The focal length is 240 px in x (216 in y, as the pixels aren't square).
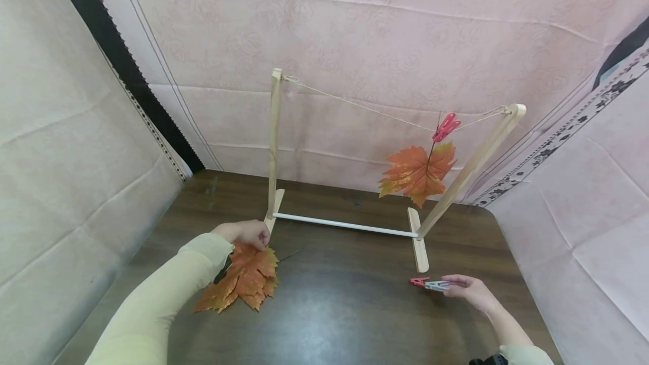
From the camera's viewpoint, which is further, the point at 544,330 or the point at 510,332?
the point at 544,330

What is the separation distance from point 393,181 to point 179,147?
58.8 centimetres

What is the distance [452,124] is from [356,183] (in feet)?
1.354

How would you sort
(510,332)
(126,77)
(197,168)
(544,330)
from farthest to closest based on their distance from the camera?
(197,168)
(544,330)
(126,77)
(510,332)

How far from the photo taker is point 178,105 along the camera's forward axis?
0.562m

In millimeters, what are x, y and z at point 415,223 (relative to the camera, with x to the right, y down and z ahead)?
(267, 134, 719)

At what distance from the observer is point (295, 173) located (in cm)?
78.2

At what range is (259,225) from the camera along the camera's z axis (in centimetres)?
53.4

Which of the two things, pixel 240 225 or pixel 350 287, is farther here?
pixel 350 287

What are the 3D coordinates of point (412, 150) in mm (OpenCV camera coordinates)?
(157, -67, 442)

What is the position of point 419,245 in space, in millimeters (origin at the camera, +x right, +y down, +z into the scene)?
(261, 194, 671)

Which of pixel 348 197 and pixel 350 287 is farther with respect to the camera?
pixel 348 197

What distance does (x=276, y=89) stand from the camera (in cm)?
36.2

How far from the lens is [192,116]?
58.7cm

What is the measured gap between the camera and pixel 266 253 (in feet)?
1.828

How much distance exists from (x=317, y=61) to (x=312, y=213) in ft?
1.460

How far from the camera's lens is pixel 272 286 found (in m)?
0.563

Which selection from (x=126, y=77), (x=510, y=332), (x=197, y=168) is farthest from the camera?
(x=197, y=168)

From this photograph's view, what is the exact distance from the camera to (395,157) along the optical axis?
44.6cm

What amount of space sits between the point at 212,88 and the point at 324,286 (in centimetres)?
55.9

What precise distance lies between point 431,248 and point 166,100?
80.1 cm

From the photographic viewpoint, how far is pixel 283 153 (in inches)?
27.83

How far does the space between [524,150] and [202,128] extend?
804 mm
